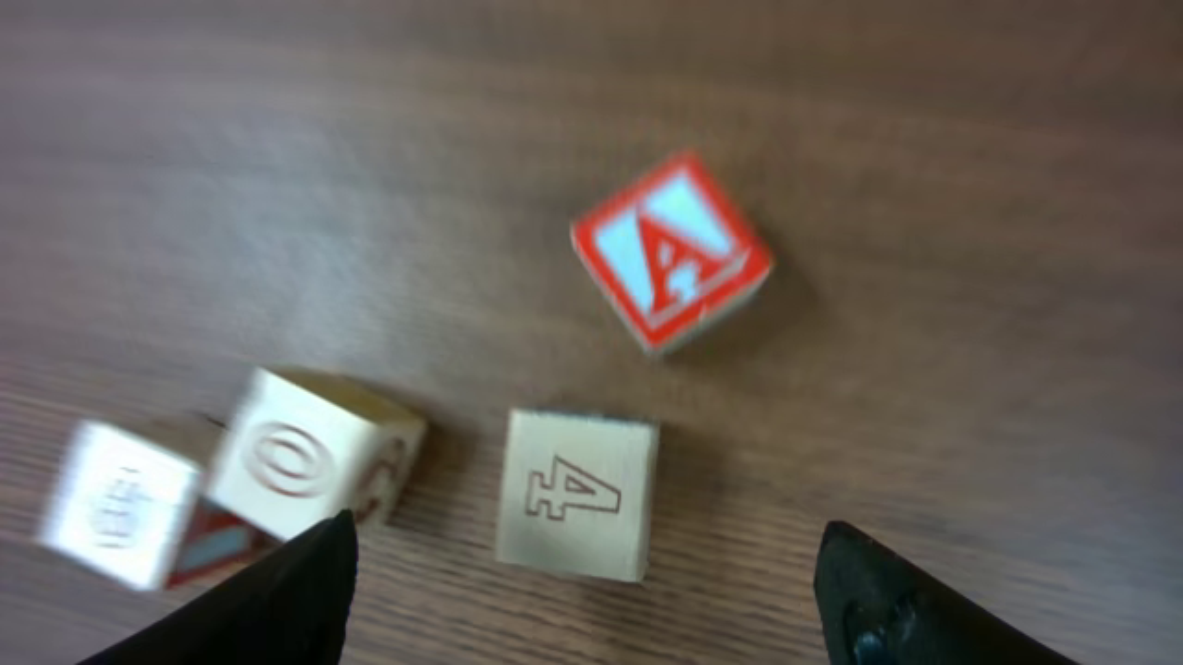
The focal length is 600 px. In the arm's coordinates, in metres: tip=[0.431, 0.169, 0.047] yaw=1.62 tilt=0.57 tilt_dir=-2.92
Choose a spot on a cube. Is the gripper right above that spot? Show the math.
Cube: pixel (581, 460)
Where the gripper would land: (598, 522)
Error right in the picture ≈ -0.003 m
Error up in the picture ≈ 0.012 m
Picture right, in the arm's axes = (cos(yaw), sin(yaw)) = (cos(1.62), sin(1.62)) = (-0.049, 0.999)
Picture up, in the arm's axes = (-sin(yaw), cos(yaw)) = (-0.999, -0.049)
Move = error right · picture right + error up · picture up = -0.003 · (-0.049, 0.999) + 0.012 · (-0.999, -0.049) = (-0.012, -0.004) m
Goal = tip + move = (0.431, 0.169) + (-0.012, -0.004) = (0.419, 0.165) m
Length of the move = √((-0.012)² + (-0.004)²) = 0.013 m
Lined up (within 0.02 m)? 0.013 < 0.02, so yes
